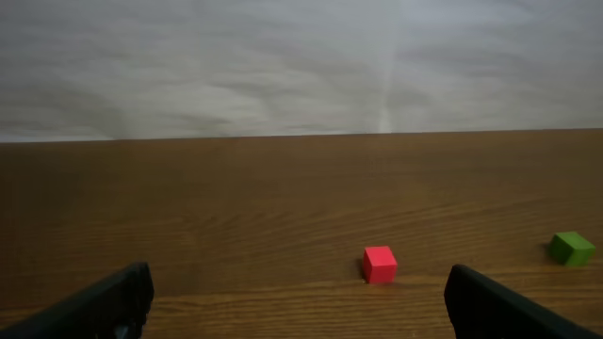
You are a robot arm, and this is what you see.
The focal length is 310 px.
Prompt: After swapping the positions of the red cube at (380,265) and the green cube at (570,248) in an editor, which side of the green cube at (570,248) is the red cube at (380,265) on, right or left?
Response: right

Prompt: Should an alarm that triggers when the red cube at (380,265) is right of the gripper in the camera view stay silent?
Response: no

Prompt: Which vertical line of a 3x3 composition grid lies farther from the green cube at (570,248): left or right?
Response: left

